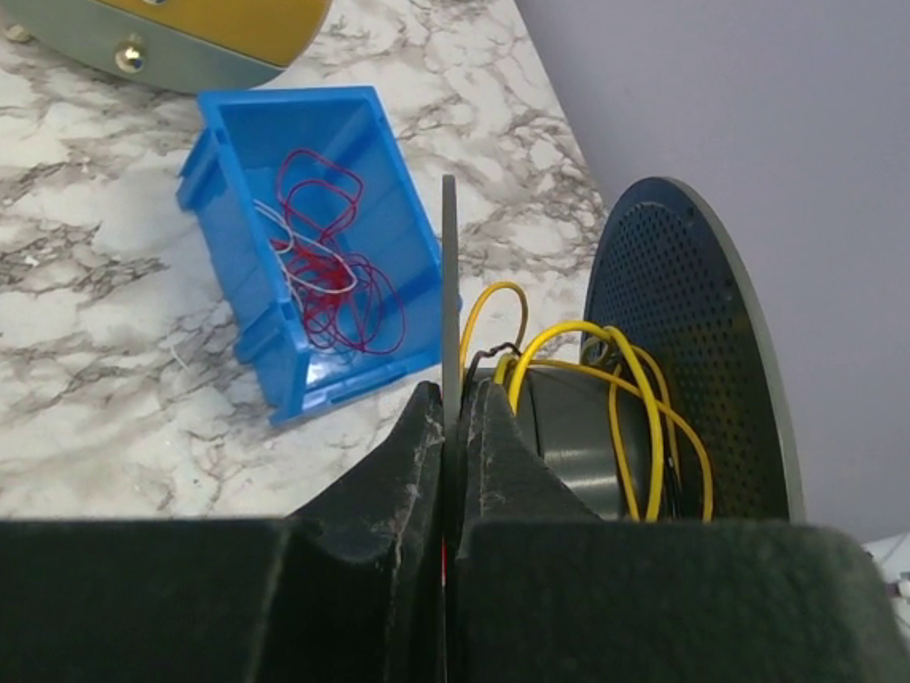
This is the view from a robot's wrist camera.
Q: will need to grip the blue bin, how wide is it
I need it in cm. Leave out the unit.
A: 17.3
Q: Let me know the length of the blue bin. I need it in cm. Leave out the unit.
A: 24.6
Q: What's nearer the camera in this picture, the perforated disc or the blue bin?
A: perforated disc
